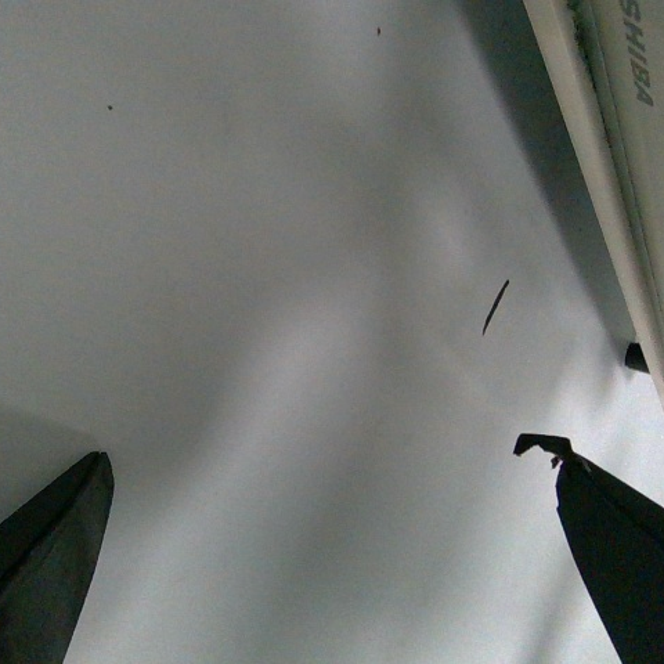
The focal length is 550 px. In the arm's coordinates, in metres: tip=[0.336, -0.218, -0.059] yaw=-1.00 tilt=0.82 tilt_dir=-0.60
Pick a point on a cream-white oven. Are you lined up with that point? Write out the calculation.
Cream-white oven: pixel (646, 181)
Spot straight below the gripper: (225, 416)
Offset right in the image ≈ 0.110 m
Offset up in the image ≈ 0.054 m
Image right, in the arm's axes = (cos(yaw), sin(yaw)) = (cos(-1.00), sin(-1.00)) = (0.540, -0.841)
Image up, in the arm's axes = (-sin(yaw), cos(yaw)) = (0.841, 0.540)
Move = offset right × image right + offset up × image up = 0.110 × (0.540, -0.841) + 0.054 × (0.841, 0.540) = (0.105, -0.063) m
New position = tip + move = (0.336, -0.218) + (0.105, -0.063) = (0.441, -0.281) m
Distance to move = √(0.105² + (-0.063)²) = 0.122 m
Lined up (within 0.02 m)? 0.122 ≥ 0.02, so no
